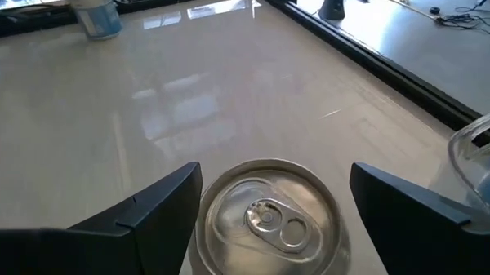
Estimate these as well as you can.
<question>What's the distance from the claw tips to the blue-and-white lemon soda can at (269, 218)? Use centimeters.</question>
<answer>13</answer>
